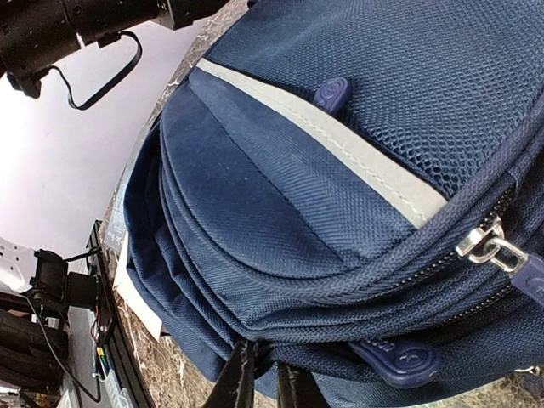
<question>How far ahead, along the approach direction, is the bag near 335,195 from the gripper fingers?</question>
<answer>Still 18 mm.</answer>
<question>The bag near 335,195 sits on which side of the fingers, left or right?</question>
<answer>Confirmed: right.</answer>
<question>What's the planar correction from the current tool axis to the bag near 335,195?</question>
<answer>Go 21 mm to the right and 52 mm up.</answer>
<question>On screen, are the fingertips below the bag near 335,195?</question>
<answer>Yes.</answer>
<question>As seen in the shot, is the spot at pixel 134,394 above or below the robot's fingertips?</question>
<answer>In the shot, the spot at pixel 134,394 is below the robot's fingertips.</answer>
